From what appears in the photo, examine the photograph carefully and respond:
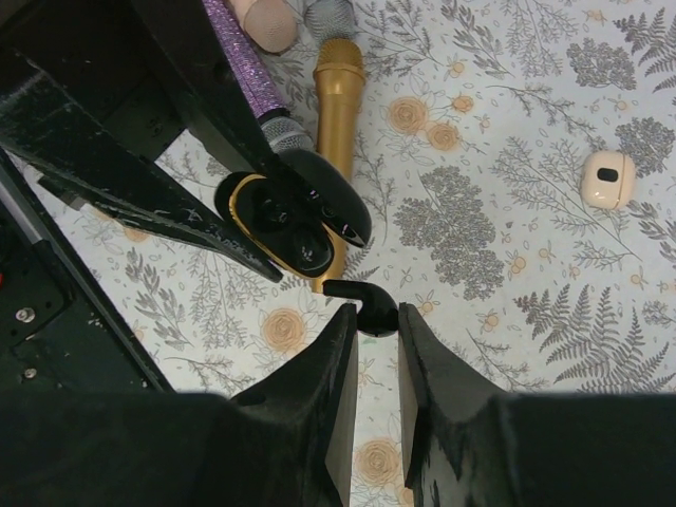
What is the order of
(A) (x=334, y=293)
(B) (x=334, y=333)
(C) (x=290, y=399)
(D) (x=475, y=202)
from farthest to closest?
(D) (x=475, y=202) > (A) (x=334, y=293) > (B) (x=334, y=333) > (C) (x=290, y=399)

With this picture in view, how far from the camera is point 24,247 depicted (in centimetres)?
45.9

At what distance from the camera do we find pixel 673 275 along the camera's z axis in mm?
394

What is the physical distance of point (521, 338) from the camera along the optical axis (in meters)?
0.403

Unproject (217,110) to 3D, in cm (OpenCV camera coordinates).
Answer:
(-4.2, -5.1, 16.7)

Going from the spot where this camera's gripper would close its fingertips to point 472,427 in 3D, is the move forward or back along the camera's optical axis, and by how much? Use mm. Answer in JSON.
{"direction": "back", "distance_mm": 108}

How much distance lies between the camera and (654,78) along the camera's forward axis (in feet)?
1.381

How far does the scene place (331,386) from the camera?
0.083m

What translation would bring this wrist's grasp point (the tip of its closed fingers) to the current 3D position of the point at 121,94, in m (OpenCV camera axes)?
(-0.090, -0.077, 0.022)

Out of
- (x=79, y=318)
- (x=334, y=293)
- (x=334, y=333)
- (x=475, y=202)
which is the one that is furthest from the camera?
(x=79, y=318)

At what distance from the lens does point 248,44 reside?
0.442 meters

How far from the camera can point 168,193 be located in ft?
0.543

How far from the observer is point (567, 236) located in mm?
411

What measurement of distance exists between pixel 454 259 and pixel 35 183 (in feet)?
1.373

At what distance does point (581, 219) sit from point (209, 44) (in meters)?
0.375

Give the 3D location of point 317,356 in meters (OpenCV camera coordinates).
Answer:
(-0.004, 0.022, 0.099)

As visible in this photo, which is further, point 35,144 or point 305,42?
point 305,42

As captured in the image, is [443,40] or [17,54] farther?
[443,40]

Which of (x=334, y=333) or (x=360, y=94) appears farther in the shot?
(x=360, y=94)

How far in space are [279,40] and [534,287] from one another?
33.8 cm

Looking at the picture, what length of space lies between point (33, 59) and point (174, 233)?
0.086 metres

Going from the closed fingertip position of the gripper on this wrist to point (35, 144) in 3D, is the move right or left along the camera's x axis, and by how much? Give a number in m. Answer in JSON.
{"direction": "left", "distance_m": 0.094}

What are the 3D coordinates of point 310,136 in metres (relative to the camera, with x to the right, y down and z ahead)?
(-0.024, -0.105, 0.418)

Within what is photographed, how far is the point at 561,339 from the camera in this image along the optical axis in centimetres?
39.9

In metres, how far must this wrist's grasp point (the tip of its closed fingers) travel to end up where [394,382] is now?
0.283

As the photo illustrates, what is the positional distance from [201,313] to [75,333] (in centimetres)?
12.1

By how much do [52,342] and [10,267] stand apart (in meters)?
0.082
